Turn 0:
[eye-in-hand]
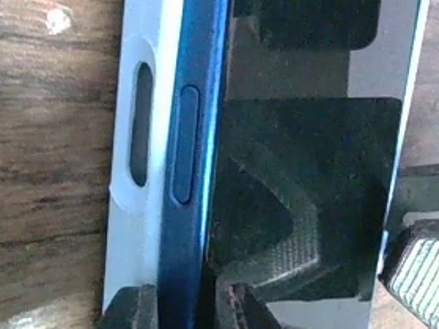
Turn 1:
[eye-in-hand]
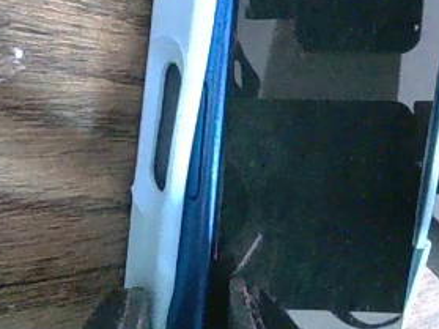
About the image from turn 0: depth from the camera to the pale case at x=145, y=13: 8.4 centimeters
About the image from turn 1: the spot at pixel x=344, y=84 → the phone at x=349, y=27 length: 1.0 centimeters
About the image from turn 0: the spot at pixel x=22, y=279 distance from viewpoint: 9.4 centimeters
